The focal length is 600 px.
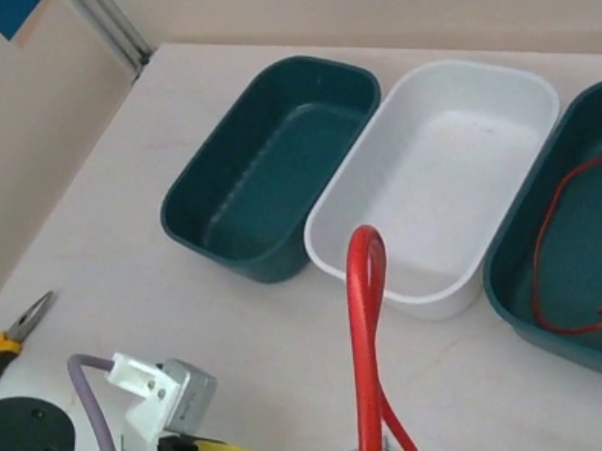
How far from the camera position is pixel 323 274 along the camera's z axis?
1.903 feet

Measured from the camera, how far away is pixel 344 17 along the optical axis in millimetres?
723

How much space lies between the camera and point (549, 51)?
2.065 ft

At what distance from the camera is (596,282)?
0.46 m

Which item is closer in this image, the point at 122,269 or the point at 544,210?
the point at 544,210

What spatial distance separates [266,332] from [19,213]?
45.1cm

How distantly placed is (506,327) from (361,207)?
0.18 m

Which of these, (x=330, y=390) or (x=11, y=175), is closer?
(x=330, y=390)

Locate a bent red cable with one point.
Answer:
(367, 350)

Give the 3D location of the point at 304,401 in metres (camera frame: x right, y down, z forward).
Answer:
(0.004, 0.153, 0.517)

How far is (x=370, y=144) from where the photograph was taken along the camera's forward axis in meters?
0.57

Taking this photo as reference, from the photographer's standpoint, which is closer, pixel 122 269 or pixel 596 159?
pixel 596 159

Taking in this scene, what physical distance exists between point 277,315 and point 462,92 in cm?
28.4

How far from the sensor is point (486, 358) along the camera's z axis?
470 mm

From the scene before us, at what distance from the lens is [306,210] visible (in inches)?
21.54

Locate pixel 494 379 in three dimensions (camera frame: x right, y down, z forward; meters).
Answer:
(0.154, 0.123, 0.458)

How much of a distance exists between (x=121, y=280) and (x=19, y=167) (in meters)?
0.26

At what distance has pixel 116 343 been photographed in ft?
2.10
